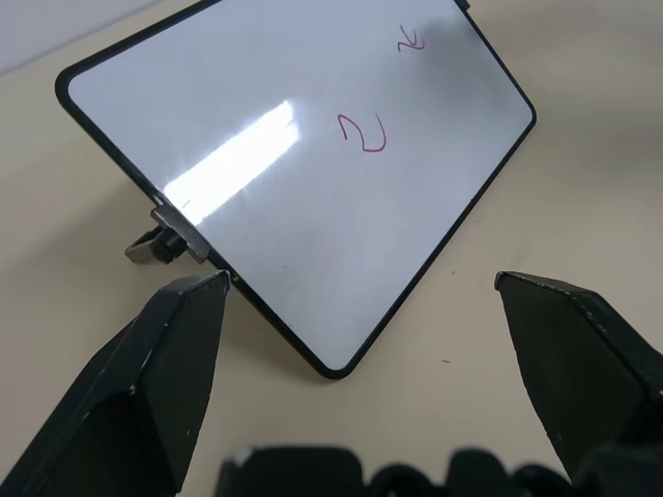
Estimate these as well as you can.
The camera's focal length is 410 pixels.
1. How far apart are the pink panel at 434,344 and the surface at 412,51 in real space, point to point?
The camera can't see the pink panel from here.
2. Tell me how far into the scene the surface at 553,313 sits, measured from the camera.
79 mm
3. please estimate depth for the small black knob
182 mm
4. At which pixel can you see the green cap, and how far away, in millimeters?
I can't see the green cap here.
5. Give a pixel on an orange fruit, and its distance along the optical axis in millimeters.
I can't tell, because I don't see any orange fruit.
